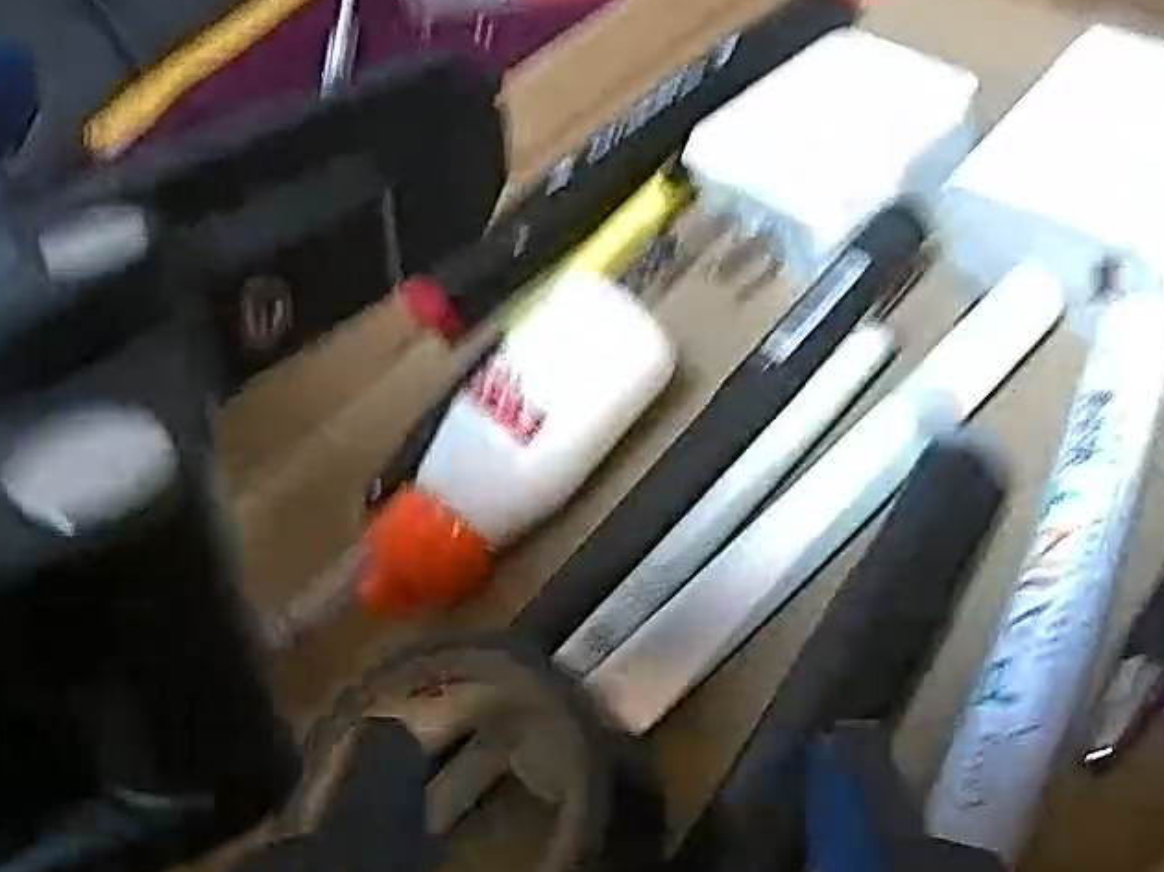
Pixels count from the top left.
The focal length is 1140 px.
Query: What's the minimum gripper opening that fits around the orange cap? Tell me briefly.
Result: The orange cap measures 0.9 inches across.
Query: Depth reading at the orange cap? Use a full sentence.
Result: The picture puts the orange cap at a depth of 7.8 inches.
